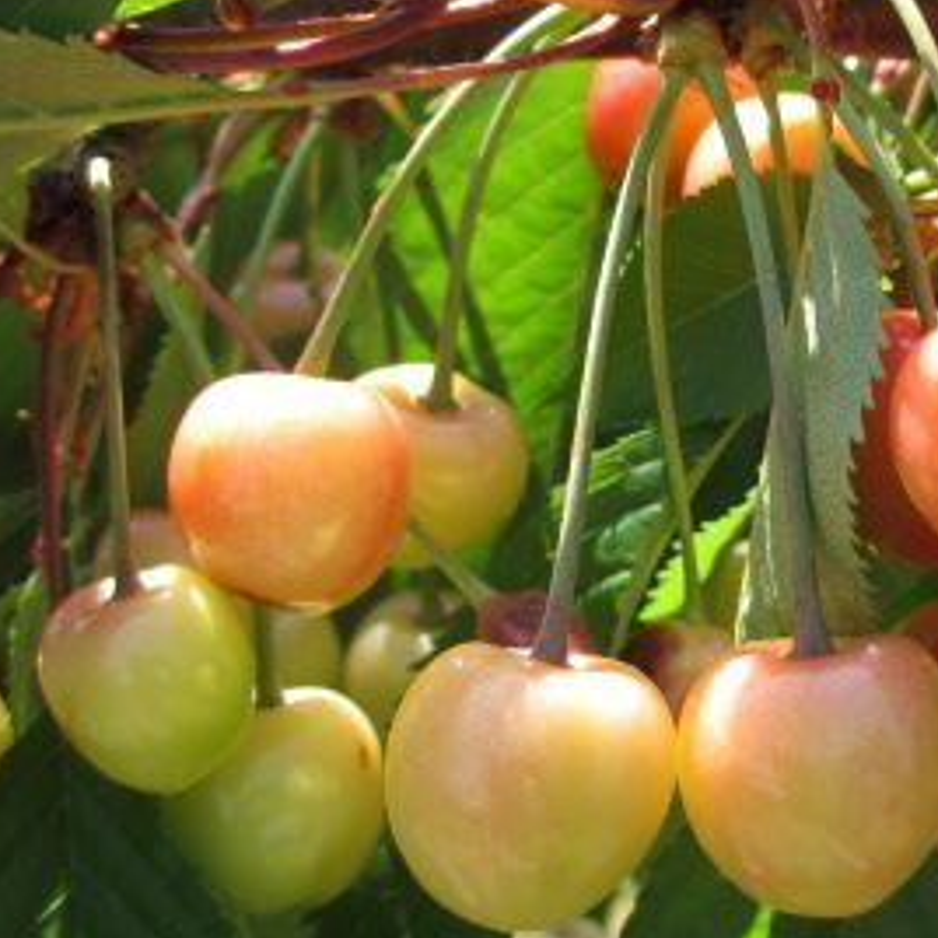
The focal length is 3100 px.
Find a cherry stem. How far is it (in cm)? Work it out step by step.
Location: (782, 390)
Opposite edges: (719, 75), (817, 656)
Size in the image = sqrt((817 - 719)^2 + (656 - 75)^2) = 589 px
Actual size: about 4.4 cm
Depth = focal length * actual size / size in the image = 3100 * 4.4 / 589 = 23.2 cm
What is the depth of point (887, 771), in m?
0.22
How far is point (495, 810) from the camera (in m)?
0.23
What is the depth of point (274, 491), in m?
0.25
